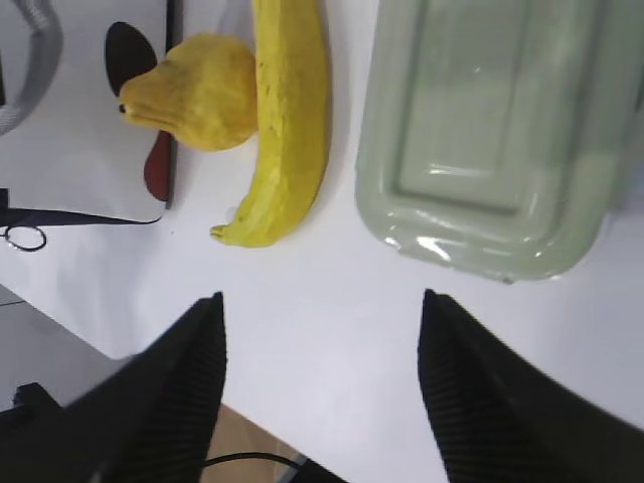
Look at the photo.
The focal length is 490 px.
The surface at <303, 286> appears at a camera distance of three hundred twenty-six millimetres.
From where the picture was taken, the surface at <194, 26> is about three hundred ninety millimetres away.
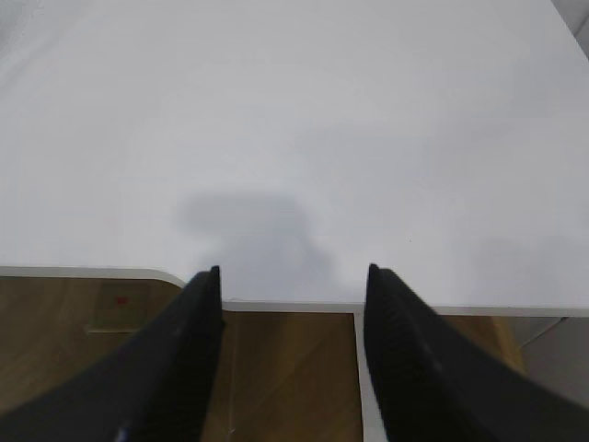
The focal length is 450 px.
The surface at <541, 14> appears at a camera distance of five hundred sixty-one millimetres.
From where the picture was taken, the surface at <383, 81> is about four hundred sixty-nine millimetres away.
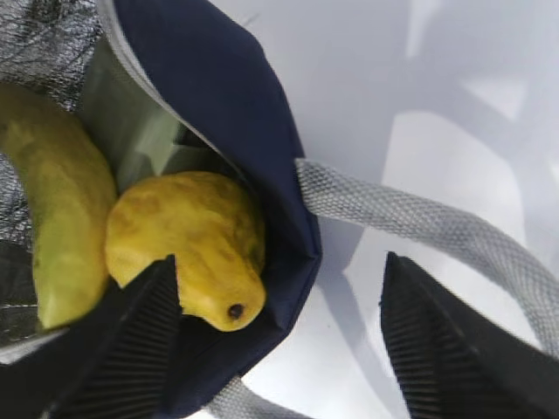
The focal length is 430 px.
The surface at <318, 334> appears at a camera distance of two hundred thirty-six millimetres.
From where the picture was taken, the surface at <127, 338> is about eighty-four millimetres away.
